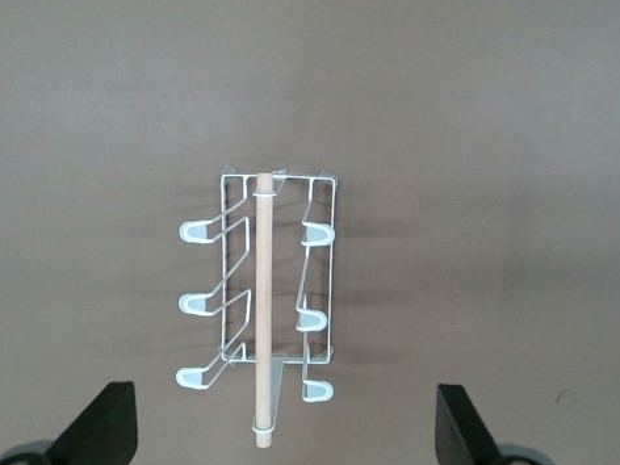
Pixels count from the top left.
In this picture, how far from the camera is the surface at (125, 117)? Roughly 58.9 cm.
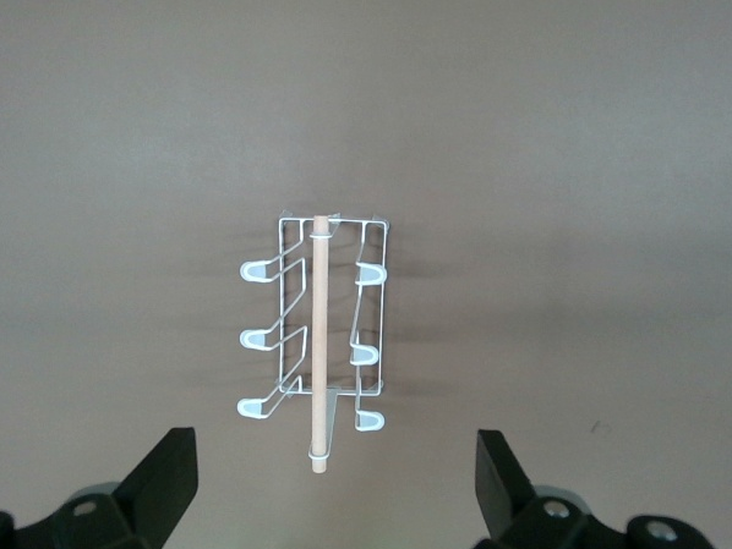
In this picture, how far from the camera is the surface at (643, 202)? Roughly 58.5 cm.
